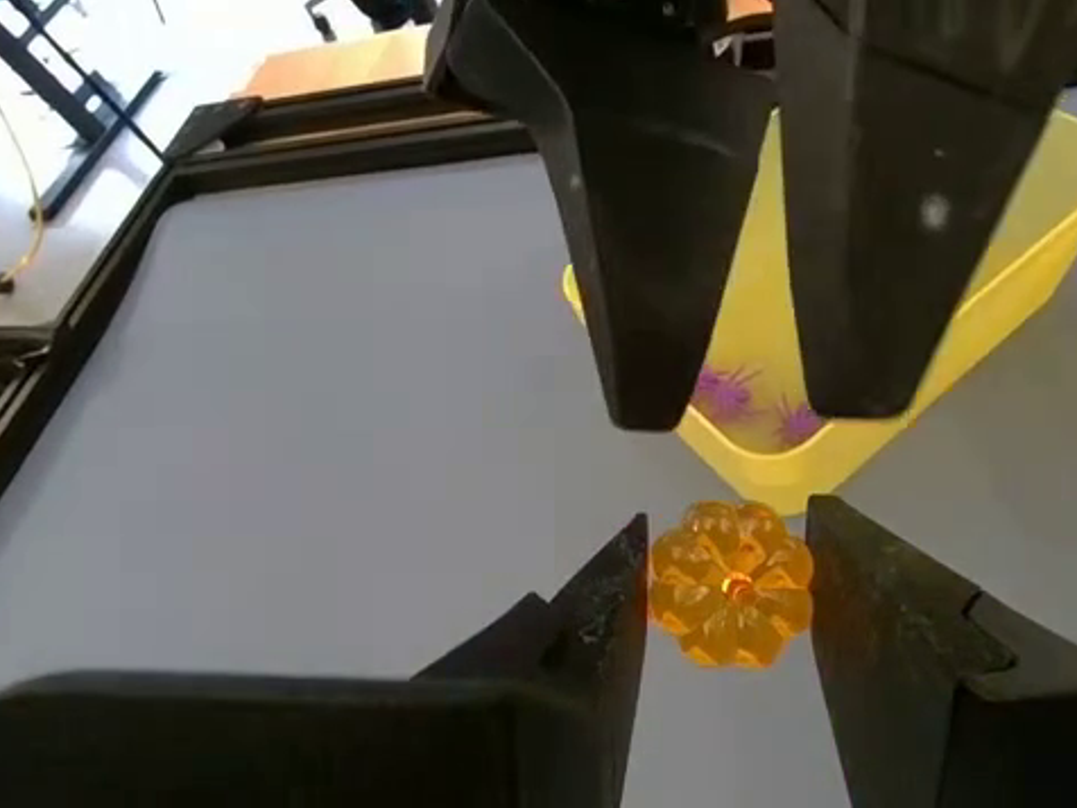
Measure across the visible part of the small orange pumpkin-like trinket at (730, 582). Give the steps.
Physical size ≈ 2.1 cm
Edge pixels: (730, 505), (730, 664)
Size in the image = 664 - 505 = 159 px
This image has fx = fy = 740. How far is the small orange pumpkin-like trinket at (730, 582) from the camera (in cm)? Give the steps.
Distance from the camera = focal length · physical size / size in the image = 740 · 2.1 / 159 = 9.8 cm
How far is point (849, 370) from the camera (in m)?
0.076
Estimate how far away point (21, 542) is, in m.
0.373
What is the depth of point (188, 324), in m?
0.435
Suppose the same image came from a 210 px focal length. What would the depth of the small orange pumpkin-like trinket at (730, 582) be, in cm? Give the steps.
Distance from the camera = focal length · physical size / size in the image = 210 · 2.1 / 159 = 2.8 cm
